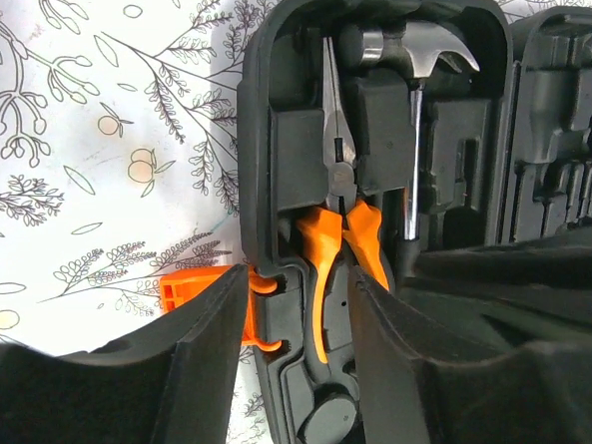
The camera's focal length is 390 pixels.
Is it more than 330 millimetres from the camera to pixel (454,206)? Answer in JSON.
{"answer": false}
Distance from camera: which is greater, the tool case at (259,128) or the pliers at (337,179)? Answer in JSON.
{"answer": "pliers"}
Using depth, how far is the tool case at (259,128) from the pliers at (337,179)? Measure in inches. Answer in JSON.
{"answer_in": 1.7}
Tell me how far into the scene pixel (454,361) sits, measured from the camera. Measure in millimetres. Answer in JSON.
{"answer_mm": 62}
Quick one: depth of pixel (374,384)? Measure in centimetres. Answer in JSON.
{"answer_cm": 9.6}
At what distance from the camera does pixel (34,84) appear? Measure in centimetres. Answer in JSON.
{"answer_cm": 13.1}
